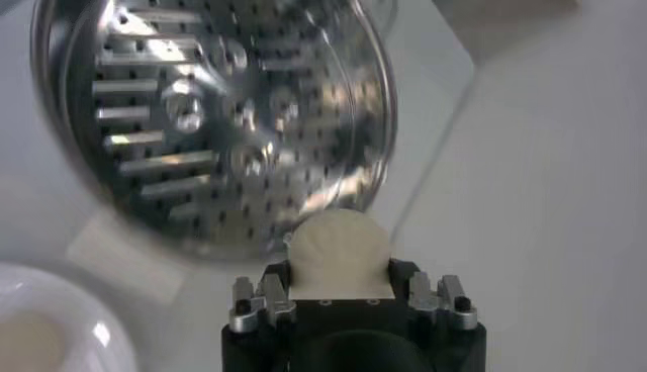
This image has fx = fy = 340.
Q: Checking: how far is pixel (484,272) from my camera right now? Measure in cm.
A: 47.0
Q: Pick the farther one: pixel (403,44) or pixel (569,155).
A: pixel (403,44)
Q: Any idea how far pixel (403,44) is from pixel (569,155)? Measure in cm.
A: 33.7
Q: Depth reading at pixel (473,108)? Measure in cm.
A: 68.5
Q: Tell me if pixel (551,280) is nearer to the camera than 20 centimeters.
A: no
Q: Guess how far pixel (488,209) is from the lens. Measure in cm.
A: 53.4
